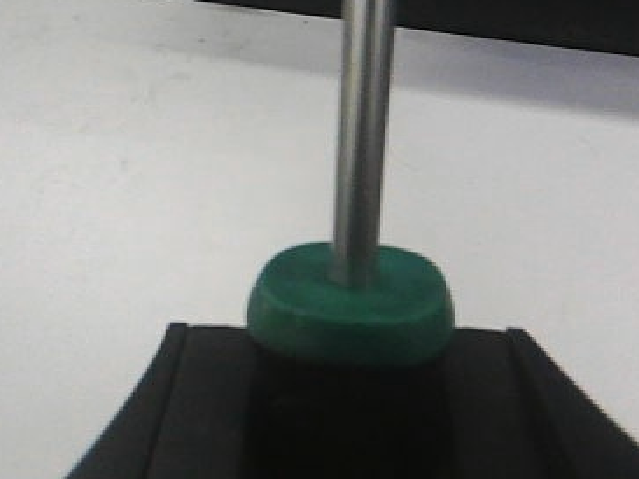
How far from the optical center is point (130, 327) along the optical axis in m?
0.562

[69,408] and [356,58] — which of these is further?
[69,408]

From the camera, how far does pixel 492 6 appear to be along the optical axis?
2.160ft

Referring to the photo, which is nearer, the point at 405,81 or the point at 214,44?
the point at 405,81

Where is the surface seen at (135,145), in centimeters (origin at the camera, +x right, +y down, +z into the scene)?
(-13.6, -7.0, 64.6)

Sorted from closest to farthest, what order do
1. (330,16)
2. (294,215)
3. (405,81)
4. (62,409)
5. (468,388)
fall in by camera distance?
(468,388) → (62,409) → (294,215) → (405,81) → (330,16)

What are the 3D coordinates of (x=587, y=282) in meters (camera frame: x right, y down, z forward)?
(0.167, 0.027, 0.542)

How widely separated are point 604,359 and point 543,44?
0.855ft

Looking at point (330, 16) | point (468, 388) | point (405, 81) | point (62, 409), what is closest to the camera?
point (468, 388)

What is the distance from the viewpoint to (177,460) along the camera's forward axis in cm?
8.3

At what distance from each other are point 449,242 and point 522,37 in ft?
0.636

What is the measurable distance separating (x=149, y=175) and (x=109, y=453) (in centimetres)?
55.7

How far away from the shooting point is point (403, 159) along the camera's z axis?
2.005 feet

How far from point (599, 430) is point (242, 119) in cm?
57.9

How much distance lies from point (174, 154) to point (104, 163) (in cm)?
5.1

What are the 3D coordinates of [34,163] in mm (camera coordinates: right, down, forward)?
(-209, -57, 647)

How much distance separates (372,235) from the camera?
99mm

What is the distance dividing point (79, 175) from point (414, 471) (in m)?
0.574

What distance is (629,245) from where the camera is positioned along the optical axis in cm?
55.3

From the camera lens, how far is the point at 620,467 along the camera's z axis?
0.080 meters

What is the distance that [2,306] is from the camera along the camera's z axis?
58.2cm

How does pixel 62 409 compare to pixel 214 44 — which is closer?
pixel 62 409

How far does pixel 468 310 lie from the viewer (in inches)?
21.26
